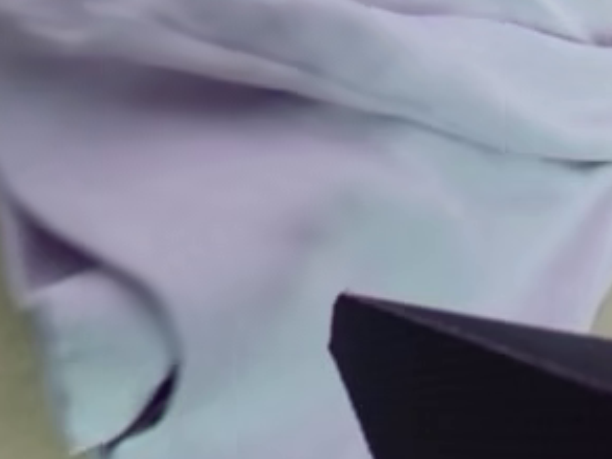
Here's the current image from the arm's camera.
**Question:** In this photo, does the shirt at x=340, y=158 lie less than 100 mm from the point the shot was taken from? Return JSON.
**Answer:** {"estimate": false}

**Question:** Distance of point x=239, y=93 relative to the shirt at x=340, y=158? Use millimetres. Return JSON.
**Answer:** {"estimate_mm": 33}

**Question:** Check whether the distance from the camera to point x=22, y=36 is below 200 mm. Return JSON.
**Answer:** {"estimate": true}

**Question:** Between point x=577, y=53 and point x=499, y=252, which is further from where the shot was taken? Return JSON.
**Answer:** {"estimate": "point x=577, y=53"}

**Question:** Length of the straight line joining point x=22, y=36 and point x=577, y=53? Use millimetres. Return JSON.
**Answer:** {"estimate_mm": 250}

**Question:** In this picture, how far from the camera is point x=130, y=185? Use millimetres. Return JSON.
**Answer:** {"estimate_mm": 131}

